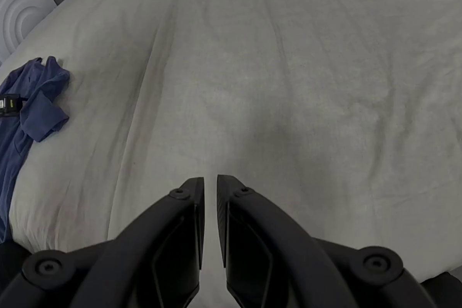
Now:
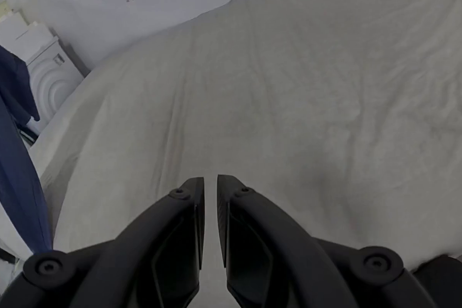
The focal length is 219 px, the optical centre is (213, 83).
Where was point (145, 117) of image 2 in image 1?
[117, 53]
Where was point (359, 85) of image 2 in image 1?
[387, 61]
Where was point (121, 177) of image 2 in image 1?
[79, 126]
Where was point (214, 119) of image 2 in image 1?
[206, 65]
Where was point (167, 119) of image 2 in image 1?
[144, 57]
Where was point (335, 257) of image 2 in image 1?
on the gripper
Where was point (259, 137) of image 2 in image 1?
[266, 98]
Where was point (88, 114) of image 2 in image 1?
[53, 45]
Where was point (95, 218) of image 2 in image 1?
[44, 176]
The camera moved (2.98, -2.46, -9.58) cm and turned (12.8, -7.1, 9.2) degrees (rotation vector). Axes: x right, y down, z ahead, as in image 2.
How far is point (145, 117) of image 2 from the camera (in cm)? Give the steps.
In image 1: (117, 53)
Lens distortion: too large to triangulate
Depth: about 54.0 cm
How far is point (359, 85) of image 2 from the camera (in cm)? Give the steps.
In image 1: (387, 61)
Lens distortion: too large to triangulate
Depth: about 32.3 cm
